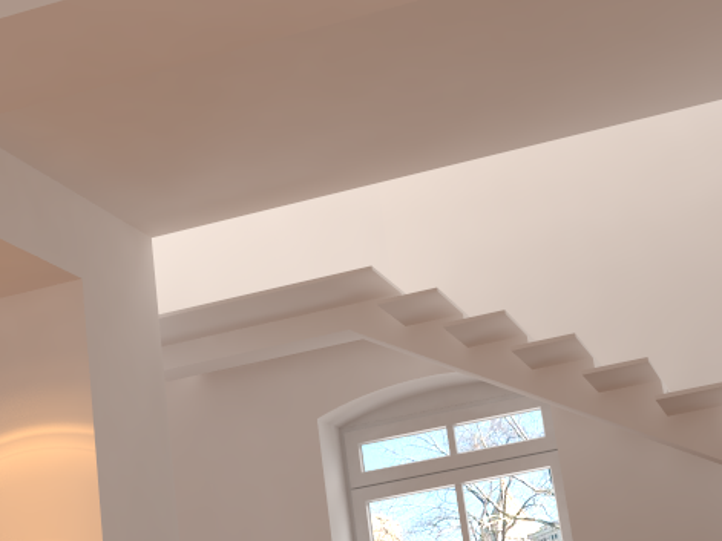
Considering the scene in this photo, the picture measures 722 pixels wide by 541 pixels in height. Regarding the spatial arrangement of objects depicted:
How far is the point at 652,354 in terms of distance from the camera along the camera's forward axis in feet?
23.0

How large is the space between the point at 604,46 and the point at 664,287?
2.07 m

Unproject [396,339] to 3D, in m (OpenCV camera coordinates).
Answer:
(0.18, 0.35, 6.78)

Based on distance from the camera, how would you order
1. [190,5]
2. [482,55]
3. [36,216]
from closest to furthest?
[190,5]
[482,55]
[36,216]

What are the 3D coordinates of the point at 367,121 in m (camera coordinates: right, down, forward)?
(0.03, -0.62, 5.77)

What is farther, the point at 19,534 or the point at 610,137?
the point at 610,137

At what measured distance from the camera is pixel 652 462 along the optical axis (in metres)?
6.86

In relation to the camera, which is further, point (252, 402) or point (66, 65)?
point (252, 402)

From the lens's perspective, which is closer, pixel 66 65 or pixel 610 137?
pixel 66 65

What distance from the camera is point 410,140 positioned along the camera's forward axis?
600 cm

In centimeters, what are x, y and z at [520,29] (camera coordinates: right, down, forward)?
(60, -91, 515)

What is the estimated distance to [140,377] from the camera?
6.29 meters

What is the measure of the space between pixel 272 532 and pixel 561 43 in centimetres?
341

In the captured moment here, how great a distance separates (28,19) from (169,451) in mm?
2930

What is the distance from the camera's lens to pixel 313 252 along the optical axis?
25.6 ft

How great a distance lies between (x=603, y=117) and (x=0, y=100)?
9.01 ft

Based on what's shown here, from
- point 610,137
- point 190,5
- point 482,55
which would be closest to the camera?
point 190,5

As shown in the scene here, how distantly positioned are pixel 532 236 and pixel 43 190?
274 cm

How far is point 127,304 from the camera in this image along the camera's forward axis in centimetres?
635

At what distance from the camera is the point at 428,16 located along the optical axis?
16.3 ft

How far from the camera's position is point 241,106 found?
5.49m

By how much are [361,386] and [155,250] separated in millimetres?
1567

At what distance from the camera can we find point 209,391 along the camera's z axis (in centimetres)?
780
